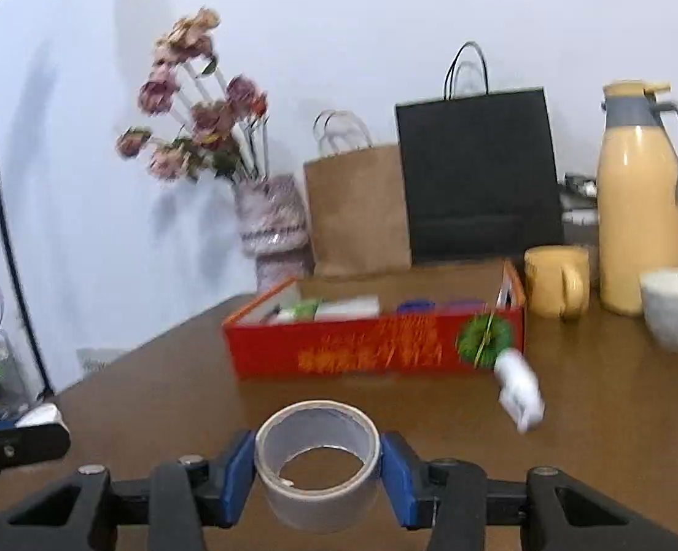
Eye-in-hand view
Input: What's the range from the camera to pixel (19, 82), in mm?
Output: 1200 millimetres
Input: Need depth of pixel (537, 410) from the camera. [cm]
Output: 32.2 centimetres
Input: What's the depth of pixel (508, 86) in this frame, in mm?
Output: 732 millimetres
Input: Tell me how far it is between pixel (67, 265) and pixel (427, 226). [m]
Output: 1.148 metres
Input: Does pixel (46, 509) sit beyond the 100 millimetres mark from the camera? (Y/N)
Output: N
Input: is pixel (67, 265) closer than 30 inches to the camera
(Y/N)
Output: N
